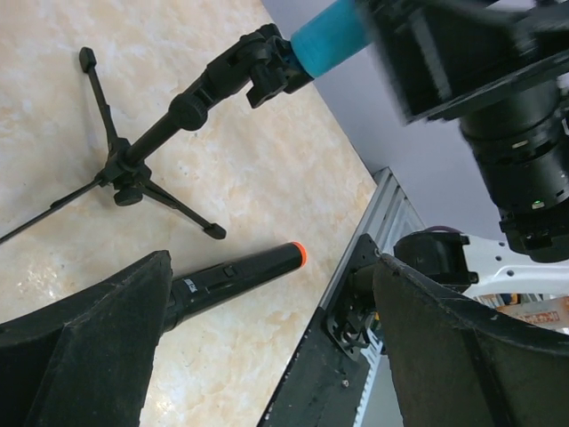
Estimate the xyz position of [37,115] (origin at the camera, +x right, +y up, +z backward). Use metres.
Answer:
(-0.197, 0.078, -0.296)

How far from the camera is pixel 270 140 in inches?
20.36

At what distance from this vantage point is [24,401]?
0.201ft

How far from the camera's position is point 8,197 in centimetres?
26.3

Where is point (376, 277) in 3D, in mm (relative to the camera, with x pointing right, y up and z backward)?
(34, -24, -146)

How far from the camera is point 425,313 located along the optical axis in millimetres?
100

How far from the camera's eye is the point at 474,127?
25.2 centimetres

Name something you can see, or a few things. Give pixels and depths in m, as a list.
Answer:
- small black tripod stand (125, 165): 0.290 m

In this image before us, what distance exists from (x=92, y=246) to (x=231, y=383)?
174mm

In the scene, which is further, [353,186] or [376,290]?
[353,186]

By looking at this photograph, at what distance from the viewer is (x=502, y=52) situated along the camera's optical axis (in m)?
0.17

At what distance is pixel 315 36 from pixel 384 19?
6.4 centimetres

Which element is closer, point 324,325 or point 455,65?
point 455,65

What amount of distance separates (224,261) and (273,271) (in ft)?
0.17

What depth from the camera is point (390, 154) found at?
75.7 centimetres

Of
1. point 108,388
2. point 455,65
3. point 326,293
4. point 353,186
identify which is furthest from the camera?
point 353,186

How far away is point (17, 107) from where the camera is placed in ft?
0.94

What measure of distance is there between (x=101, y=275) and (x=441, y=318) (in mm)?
273
